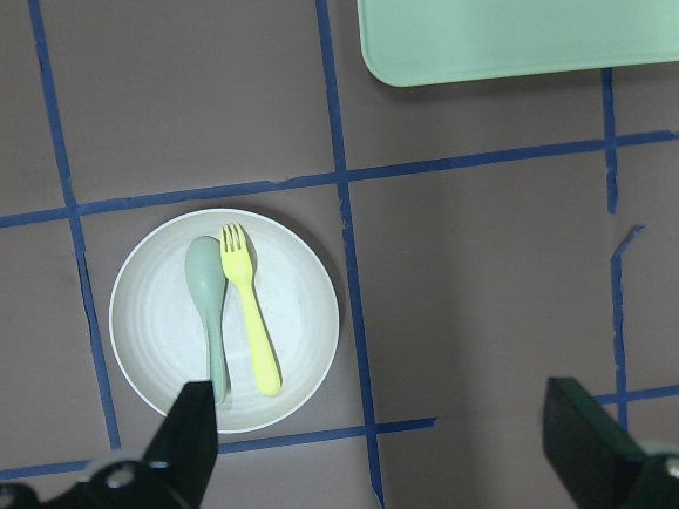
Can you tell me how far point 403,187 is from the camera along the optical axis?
1.583ft

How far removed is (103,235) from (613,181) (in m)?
0.453

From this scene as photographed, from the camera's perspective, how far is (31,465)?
508 millimetres

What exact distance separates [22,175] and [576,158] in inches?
18.97

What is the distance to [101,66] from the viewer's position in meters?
0.464

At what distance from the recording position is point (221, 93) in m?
0.470

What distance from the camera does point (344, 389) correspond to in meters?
0.506

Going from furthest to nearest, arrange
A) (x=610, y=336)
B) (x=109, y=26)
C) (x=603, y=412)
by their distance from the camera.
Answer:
(x=610, y=336), (x=109, y=26), (x=603, y=412)

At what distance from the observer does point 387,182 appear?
482 millimetres

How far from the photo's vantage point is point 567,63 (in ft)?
1.531

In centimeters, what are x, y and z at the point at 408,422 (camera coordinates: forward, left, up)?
(51.0, -6.4, -15.7)

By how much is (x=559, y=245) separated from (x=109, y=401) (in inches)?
17.09

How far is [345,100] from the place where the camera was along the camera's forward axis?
0.472 m

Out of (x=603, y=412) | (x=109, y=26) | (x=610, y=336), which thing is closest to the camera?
(x=603, y=412)

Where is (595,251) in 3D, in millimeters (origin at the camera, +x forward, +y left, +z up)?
(492, -229, 3)

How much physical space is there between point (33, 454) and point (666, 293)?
1.976 feet

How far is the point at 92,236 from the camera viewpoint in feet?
1.589

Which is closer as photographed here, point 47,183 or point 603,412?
point 603,412

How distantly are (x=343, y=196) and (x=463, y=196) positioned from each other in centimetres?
10.6

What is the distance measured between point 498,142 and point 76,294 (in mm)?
398

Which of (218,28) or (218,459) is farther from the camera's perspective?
(218,459)

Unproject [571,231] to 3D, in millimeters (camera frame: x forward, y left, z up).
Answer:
(489, -207, 20)

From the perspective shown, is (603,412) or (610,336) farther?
(610,336)
